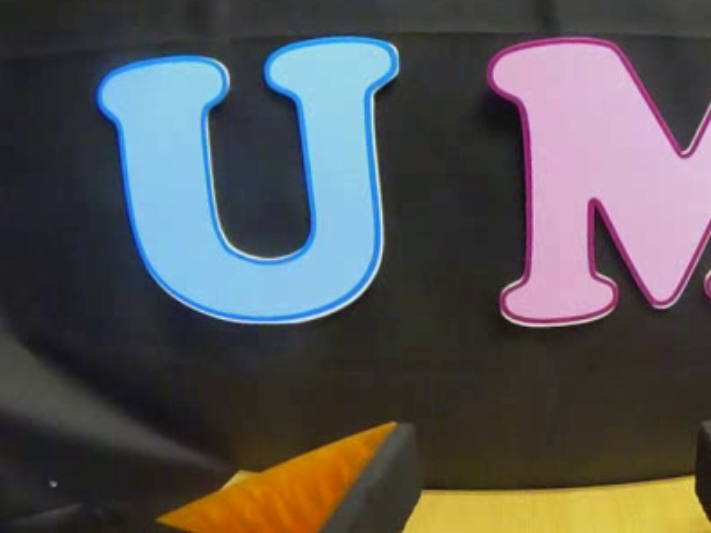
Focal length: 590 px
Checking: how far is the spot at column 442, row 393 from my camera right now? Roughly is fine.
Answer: I'd estimate 59 cm.
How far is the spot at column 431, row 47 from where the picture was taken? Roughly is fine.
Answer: It's roughly 47 cm from the lens.
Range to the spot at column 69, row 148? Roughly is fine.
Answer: Roughly 59 cm from the viewpoint.
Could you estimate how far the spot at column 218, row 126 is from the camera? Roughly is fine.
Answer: I'd estimate 53 cm.
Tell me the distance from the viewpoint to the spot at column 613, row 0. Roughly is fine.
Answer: The camera is 42 cm from the spot at column 613, row 0.
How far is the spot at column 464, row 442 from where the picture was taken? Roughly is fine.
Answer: Roughly 62 cm.
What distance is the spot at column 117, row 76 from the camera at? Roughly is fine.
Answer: Roughly 54 cm.
